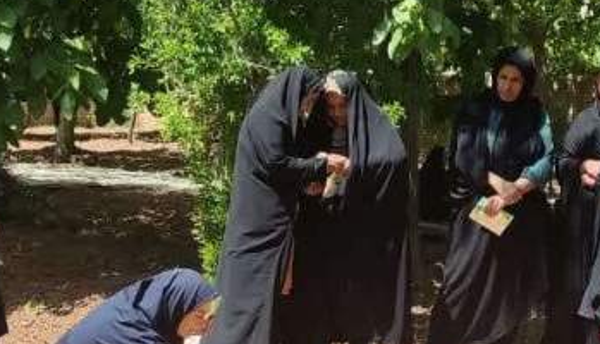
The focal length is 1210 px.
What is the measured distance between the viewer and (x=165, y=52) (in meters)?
6.15

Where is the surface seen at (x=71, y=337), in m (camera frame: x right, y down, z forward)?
(-0.86, 0.62, 4.61)

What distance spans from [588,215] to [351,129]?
1215 mm

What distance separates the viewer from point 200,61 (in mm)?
6144

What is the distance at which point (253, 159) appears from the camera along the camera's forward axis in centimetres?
542

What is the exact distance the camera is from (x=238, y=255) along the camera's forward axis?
5.45 metres

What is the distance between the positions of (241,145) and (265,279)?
610mm

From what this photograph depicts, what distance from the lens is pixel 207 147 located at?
21.5 feet

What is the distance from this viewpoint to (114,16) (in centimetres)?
751

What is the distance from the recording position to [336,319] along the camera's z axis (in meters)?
5.70

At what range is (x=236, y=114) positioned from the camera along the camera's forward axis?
21.0 ft

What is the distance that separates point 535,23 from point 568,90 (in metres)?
4.01

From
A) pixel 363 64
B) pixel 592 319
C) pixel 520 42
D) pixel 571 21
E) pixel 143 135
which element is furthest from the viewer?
pixel 143 135

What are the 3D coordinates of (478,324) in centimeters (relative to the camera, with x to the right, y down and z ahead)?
(87, 74, 582)

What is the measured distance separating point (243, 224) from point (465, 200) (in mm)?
1147

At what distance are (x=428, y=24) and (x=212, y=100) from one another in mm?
1457

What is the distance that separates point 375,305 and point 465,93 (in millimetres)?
2185

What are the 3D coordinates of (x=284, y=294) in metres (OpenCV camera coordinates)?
(-0.07, 0.56, 5.55)

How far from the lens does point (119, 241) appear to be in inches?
378

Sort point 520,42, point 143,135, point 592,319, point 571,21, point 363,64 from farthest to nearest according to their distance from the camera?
point 143,135 > point 571,21 > point 520,42 > point 363,64 > point 592,319

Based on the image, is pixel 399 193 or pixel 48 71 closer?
pixel 399 193

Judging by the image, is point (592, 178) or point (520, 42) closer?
point (592, 178)

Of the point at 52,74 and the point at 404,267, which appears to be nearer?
the point at 404,267
